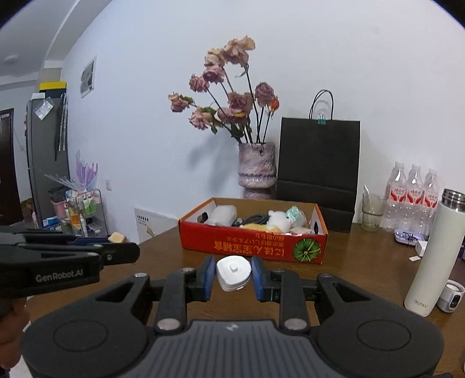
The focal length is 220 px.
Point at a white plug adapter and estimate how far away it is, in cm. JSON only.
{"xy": [233, 272], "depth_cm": 12.3}
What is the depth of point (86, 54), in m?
1.332
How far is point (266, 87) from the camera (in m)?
0.525
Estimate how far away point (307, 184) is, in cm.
61.0
